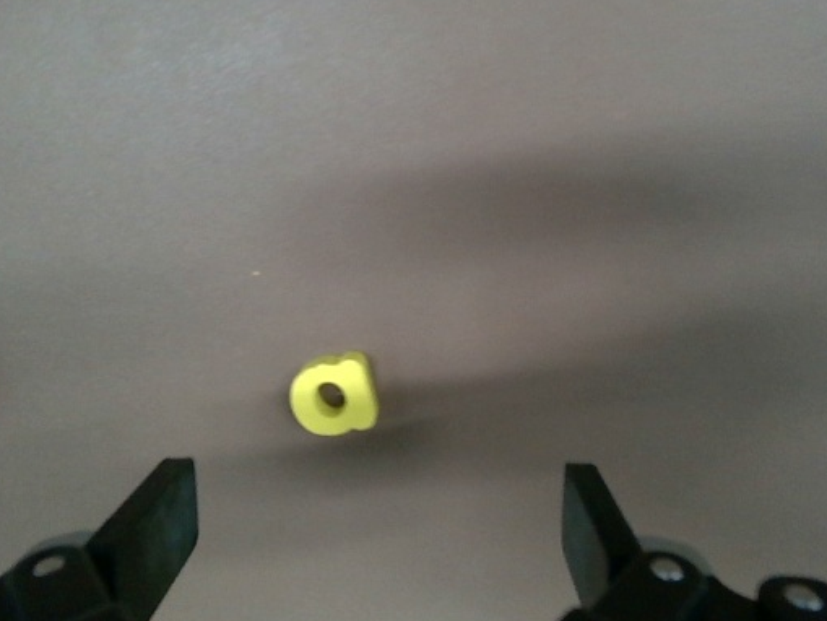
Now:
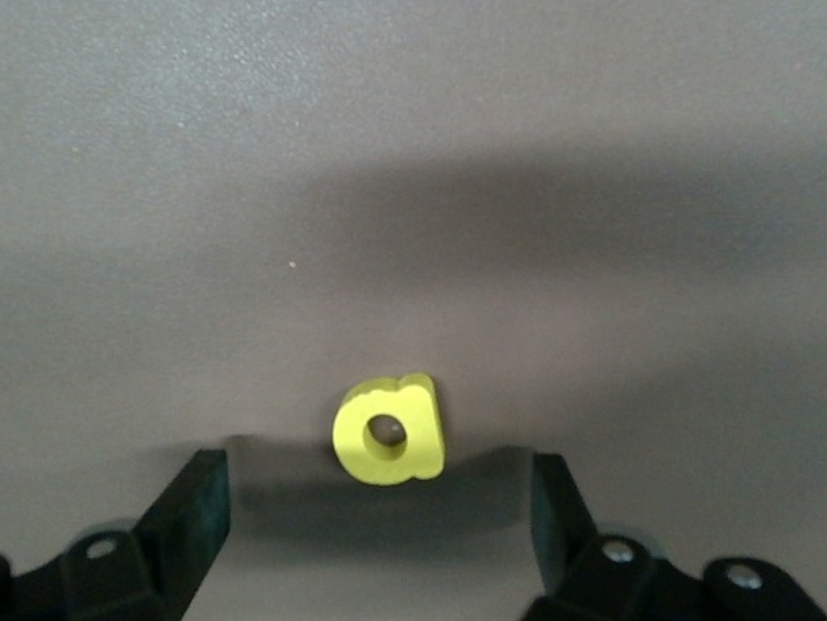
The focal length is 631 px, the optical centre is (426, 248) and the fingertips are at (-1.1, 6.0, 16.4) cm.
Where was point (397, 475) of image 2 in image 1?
[340, 428]
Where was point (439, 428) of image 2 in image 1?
[373, 392]
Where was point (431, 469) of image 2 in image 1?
[366, 422]
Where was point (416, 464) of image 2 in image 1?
[354, 419]
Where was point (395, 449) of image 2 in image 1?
[338, 408]
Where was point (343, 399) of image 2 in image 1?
[298, 371]
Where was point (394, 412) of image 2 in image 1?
[335, 380]
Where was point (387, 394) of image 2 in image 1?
[329, 367]
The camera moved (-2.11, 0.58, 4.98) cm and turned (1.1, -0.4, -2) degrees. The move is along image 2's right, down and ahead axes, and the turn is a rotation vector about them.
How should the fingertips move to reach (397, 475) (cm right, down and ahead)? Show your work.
In image 1: (340, 428)
Lens distortion: small
Corrected for the turn = (340, 428) rotated by (-1.1, 0.4, 2) degrees = (338, 438)
Parallax in x = 338 - 397 = -59 px
Pixels from centre = 338 - 426 = -88 px
Depth = (focal length × move right - pixels from centre × move ahead) / parallax = (631 × (-2.11) - (-88) × 4.98) / (-59) = (-1331.41 - (-438.24)) / (-59) = -893.17 / (-59) = 15.1 cm
Right of the camera = (x - centre x) × depth / focal length = (397 - 426) × 15.1 / 631 = -0.7 cm
Down from the camera = (y - centre y) × depth / focal length = (475 - 248) × 15.1 / 631 = 5.4 cm
Offset = (right, down, depth) - fingertips = (-0.7, 5.4, 15.1) - (-1.1, 6.0, 16.4) = (0.4, -0.6, -1.3) cm
Between the fingers? yes
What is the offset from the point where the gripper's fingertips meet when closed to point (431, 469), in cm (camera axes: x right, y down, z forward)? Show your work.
In image 1: (366, 422)
Lens distortion: small
Corrected for the turn = (366, 422) rotated by (-1.1, 0.4, 2) degrees = (364, 433)
Parallax in x = 364 - 431 = -67 px
Pixels from centre = 364 - 426 = -62 px
Depth = (focal length × move right - pixels from centre × move ahead) / parallax = (631 × (-2.11) - (-62) × 4.98) / (-67) = (-1331.41 - (-308.76)) / (-67) = -1022.65 / (-67) = 15.3 cm
Right of the camera = (x - centre x) × depth / focal length = (431 - 426) × 15.3 / 631 = 0.1 cm
Down from the camera = (y - centre y) × depth / focal length = (469 - 248) × 15.3 / 631 = 5.4 cm
Offset = (right, down, depth) - fingertips = (0.1, 5.4, 15.3) - (-1.1, 6.0, 16.4) = (1.2, -0.6, -1.1) cm
Between the fingers? yes
